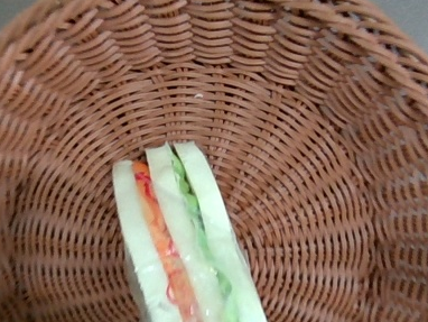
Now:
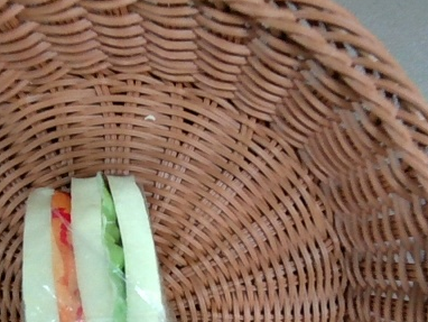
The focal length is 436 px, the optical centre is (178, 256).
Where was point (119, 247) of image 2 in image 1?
[192, 195]
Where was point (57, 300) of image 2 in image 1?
[152, 237]
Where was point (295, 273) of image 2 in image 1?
[329, 207]
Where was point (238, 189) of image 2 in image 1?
[275, 143]
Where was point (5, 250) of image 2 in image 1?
[93, 218]
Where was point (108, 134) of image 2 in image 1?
[166, 112]
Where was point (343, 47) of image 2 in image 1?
[348, 15]
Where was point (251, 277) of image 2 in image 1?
[294, 214]
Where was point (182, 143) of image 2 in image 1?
[226, 112]
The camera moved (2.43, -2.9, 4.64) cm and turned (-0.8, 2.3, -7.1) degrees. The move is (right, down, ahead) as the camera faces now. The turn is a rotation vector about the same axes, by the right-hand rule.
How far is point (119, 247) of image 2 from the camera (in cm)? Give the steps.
Same point in image 1: (192, 195)
Lens distortion: small
Corrected for the turn = (192, 195) rotated by (0.8, -2.3, 7.1) degrees = (182, 190)
Parallax in x = 182 - 119 = 63 px
Pixels from centre = 182 - 178 = 4 px
Depth = (focal length * move right - pixels from centre * move ahead) / parallax = (436 * 2.43 - 4 * 4.64) / 63 = (1059.48 - 18.56) / 63 = 1040.92 / 63 = 16.5 cm
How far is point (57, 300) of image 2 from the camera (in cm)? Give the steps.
Same point in image 1: (152, 237)
Lens distortion: small
Corrected for the turn = (152, 237) rotated by (0.8, -2.3, 7.1) degrees = (137, 227)
Parallax in x = 137 - 57 = 80 px
Pixels from centre = 137 - 178 = -41 px
Depth = (focal length * move right - pixels from centre * move ahead) / parallax = (436 * 2.43 - (-41) * 4.64) / 80 = (1059.48 - (-190.24)) / 80 = 1249.72 / 80 = 15.6 cm
